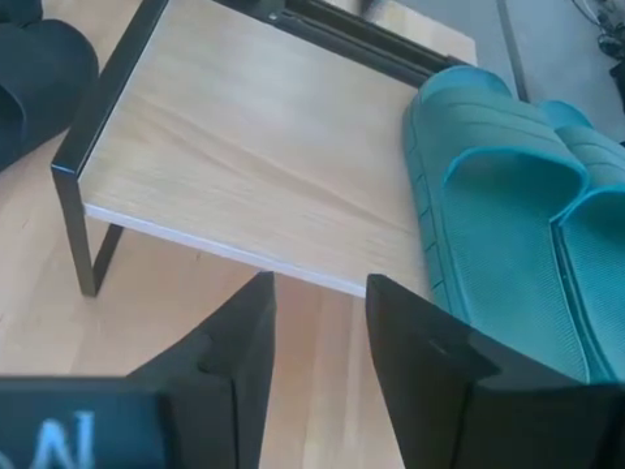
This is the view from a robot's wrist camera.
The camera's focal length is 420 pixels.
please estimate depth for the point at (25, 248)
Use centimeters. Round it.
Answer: around 32 centimeters
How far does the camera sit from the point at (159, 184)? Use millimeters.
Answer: around 220 millimeters
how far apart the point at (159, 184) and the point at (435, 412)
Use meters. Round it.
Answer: around 0.19 meters
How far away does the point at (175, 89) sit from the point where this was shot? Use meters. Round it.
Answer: around 0.25 meters
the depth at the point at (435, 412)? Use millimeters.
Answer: around 73 millimeters
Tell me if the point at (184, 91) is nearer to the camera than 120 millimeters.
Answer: no
